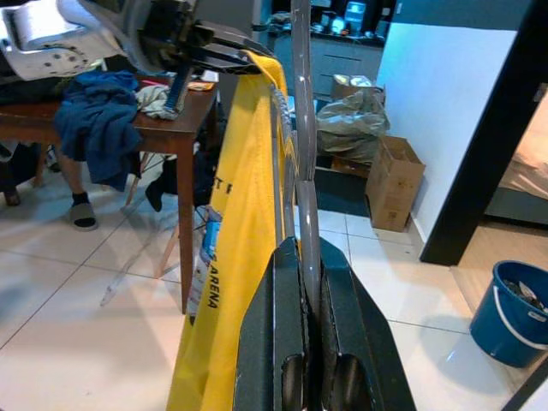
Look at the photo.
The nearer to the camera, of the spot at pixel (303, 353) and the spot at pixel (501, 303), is the spot at pixel (303, 353).
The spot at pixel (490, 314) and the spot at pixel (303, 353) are 139.2 cm apart.
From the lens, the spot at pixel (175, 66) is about 28.6 cm away.
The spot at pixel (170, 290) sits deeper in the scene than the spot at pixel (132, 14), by 104.6 cm.
